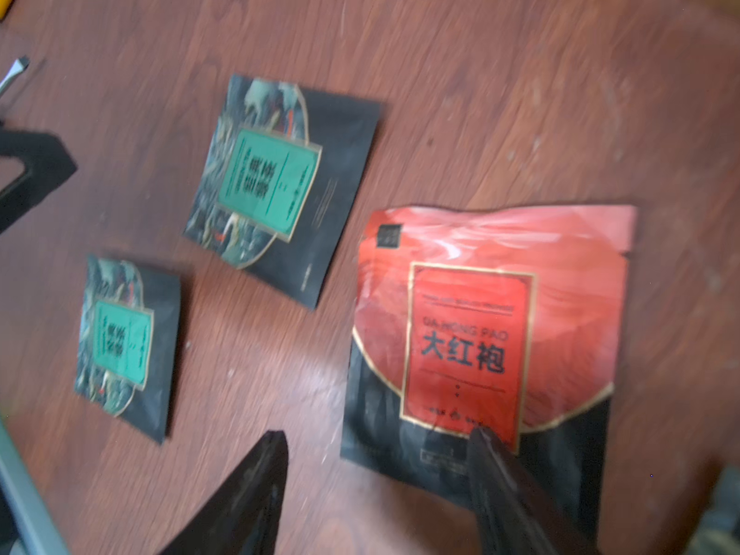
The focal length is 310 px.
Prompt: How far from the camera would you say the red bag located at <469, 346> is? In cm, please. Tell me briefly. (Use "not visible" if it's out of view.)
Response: Close to 9.9 cm.

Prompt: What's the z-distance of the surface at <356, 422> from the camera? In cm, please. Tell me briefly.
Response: Close to 11.5 cm.

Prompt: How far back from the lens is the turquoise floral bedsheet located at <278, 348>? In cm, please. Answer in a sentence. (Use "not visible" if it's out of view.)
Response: not visible

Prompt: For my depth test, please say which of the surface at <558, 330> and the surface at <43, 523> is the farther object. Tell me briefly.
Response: Probably the surface at <43, 523>.

